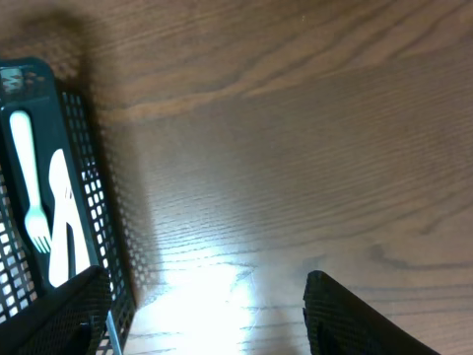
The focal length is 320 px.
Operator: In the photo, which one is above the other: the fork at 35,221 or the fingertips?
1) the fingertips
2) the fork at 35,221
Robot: 2
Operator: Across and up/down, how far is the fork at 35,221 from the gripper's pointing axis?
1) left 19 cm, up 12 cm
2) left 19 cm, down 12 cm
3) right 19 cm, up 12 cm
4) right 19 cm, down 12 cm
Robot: 2
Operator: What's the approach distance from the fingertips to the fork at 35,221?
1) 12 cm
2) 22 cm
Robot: 2
